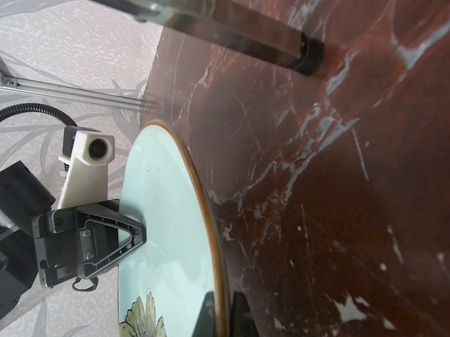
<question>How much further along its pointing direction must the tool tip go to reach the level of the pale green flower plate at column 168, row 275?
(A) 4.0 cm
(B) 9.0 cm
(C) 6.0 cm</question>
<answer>(C) 6.0 cm</answer>
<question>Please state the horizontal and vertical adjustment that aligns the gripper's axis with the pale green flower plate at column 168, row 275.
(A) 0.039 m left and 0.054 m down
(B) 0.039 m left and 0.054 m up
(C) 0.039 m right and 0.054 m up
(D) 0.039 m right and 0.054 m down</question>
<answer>(A) 0.039 m left and 0.054 m down</answer>
